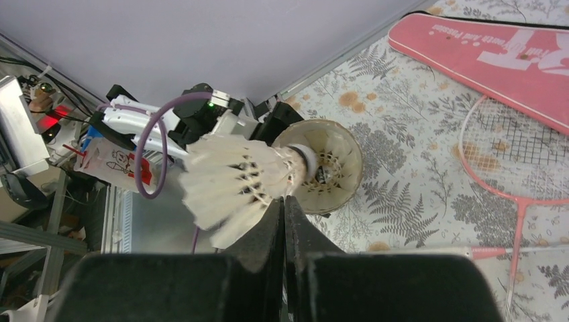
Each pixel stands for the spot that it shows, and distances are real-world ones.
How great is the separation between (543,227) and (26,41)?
0.991 metres

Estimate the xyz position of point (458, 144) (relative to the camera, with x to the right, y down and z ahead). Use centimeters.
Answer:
(31.2, -3.6, 52.5)

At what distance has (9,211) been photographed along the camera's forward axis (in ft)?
6.917

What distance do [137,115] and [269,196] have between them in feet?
1.476

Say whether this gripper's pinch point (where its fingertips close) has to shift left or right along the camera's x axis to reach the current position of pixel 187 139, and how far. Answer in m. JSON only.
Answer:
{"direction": "left", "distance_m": 0.151}

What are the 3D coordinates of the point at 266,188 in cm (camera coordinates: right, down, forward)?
(-1.1, 1.3, 15.5)

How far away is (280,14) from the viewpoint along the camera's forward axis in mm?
718

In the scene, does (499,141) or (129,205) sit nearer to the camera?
(499,141)

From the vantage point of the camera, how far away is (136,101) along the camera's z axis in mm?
539

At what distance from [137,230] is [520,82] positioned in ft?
3.145

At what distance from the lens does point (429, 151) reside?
21.39 inches

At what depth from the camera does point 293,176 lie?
6.65 inches

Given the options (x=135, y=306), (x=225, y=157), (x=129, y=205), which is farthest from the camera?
(x=129, y=205)

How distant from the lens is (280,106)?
352 millimetres

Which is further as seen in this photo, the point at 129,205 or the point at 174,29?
the point at 129,205

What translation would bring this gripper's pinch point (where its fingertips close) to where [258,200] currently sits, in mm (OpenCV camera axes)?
(-14, 1, 3)

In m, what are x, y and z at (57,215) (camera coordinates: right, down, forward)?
(-1.862, 0.410, 2.324)

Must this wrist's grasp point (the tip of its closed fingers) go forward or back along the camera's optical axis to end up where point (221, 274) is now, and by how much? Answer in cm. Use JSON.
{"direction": "back", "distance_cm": 11.7}

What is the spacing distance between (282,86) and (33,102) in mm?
624

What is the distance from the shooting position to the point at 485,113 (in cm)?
52.5

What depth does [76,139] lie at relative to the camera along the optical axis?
780mm

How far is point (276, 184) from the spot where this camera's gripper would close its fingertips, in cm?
1.3

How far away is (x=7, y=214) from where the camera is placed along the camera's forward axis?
2.094 m

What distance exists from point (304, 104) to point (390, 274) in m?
0.738

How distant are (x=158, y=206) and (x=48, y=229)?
2097 mm

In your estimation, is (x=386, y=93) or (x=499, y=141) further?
(x=386, y=93)

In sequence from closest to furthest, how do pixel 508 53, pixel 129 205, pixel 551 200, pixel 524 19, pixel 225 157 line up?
pixel 225 157
pixel 551 200
pixel 508 53
pixel 524 19
pixel 129 205
